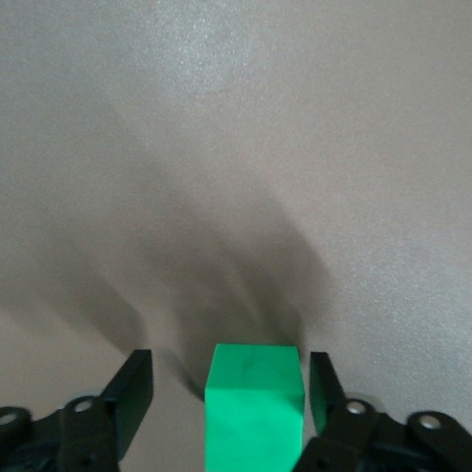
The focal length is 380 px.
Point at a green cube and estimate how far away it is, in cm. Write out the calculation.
Location: (255, 388)
Edge pixels: (206, 408), (303, 408)
Size in the image = 303 − 206 = 97 px
Physical size ≈ 3.2 cm
Depth = focal length × physical size ÷ size in the image = 380 × 3.2 ÷ 97 = 12.5 cm
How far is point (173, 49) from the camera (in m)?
0.144
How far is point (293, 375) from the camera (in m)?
0.132
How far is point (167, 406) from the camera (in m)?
0.166
